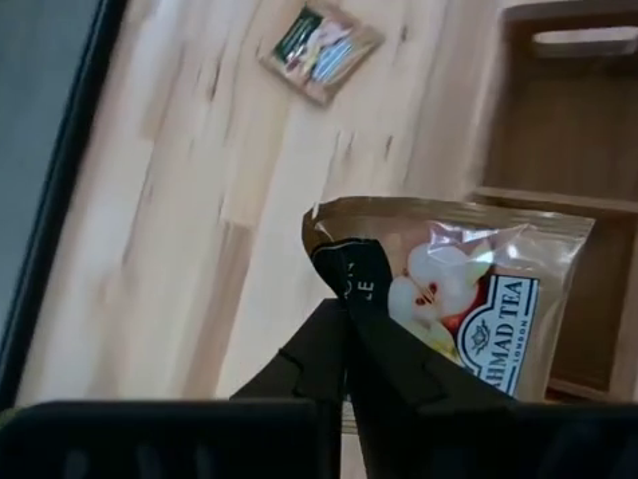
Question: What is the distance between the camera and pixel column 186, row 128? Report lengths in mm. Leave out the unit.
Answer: 361

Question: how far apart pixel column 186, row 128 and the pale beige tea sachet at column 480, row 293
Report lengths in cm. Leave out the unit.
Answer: 31.0

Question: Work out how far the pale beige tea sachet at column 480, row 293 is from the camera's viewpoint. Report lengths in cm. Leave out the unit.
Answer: 11.2

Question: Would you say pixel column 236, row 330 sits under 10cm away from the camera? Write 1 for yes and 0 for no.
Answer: 0

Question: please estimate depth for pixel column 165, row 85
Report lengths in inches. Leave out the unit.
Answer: 15.0

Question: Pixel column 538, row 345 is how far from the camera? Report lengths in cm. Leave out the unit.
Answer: 11.6

